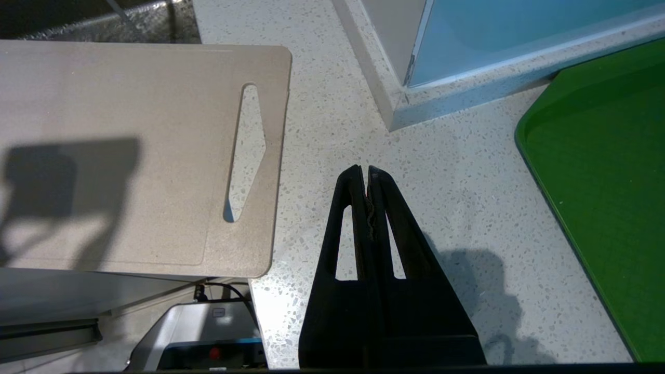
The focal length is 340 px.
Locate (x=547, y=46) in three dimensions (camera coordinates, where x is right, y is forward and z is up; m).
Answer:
(0.208, 0.323, 0.138)

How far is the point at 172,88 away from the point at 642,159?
0.50 m

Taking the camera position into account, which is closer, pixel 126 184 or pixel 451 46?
pixel 451 46

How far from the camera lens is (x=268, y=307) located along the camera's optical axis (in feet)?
0.98

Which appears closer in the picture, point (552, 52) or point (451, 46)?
point (451, 46)

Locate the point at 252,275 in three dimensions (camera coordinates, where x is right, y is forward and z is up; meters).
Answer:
(-0.076, 0.304, -0.081)

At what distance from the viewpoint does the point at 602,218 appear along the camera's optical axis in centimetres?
31.5

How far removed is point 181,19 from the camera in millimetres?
746

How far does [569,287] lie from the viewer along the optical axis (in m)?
0.30

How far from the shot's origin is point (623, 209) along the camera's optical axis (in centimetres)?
31.8

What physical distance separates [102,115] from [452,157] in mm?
377

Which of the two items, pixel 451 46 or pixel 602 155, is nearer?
pixel 451 46

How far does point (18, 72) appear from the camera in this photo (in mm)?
375

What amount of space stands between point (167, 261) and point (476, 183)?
12.15 inches

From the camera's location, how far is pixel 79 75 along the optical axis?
37.3cm

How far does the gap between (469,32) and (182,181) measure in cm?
29.5

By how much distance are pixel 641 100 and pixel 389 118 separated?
0.924 feet

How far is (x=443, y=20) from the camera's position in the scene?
0.24 m

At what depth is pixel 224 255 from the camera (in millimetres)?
309

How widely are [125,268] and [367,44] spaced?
1.035 feet

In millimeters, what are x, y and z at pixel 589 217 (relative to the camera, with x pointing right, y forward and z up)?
(245, 316, -29)
